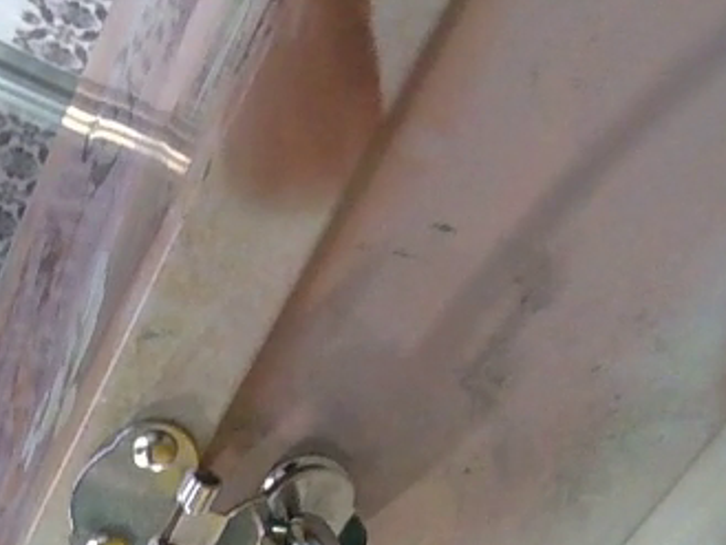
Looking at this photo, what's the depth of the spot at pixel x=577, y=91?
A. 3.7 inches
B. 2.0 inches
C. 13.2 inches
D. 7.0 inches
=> A
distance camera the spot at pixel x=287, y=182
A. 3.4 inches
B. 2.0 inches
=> A
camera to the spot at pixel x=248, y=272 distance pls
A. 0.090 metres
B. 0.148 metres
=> A
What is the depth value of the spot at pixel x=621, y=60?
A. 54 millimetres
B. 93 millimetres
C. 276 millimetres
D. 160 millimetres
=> B
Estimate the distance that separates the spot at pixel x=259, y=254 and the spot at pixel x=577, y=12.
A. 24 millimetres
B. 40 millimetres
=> B
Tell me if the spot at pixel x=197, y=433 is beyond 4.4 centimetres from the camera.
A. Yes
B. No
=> A
